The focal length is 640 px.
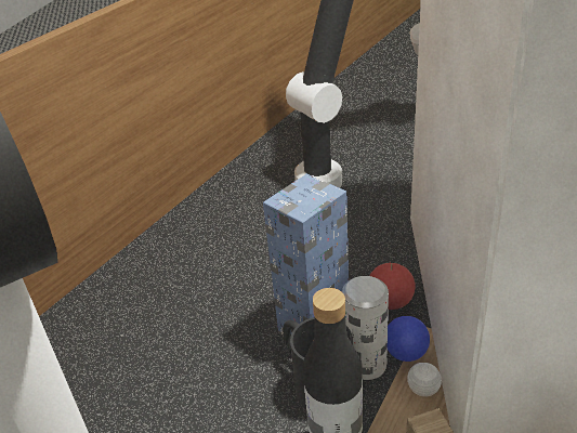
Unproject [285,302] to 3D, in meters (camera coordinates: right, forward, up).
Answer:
(-0.004, 0.820, -0.110)

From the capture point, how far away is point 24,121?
32.38 inches

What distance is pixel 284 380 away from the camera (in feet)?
2.659

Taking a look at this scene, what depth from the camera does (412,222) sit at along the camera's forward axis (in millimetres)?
1023

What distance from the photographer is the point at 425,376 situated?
0.753 meters

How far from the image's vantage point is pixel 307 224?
71.4cm

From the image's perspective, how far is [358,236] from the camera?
40.49 inches

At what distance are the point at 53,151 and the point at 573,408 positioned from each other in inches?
27.76

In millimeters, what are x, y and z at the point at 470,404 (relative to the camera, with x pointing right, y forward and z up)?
(180, 635, -186)

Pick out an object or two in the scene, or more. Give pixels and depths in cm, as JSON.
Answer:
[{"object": "box", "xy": [305, 245], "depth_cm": 72.7}, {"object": "ball", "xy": [424, 379], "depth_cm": 75.2}, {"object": "can", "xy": [368, 322], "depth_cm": 73.4}]

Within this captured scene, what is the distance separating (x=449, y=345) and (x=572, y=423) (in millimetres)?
143

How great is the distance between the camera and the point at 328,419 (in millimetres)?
654

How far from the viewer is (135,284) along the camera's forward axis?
977 mm
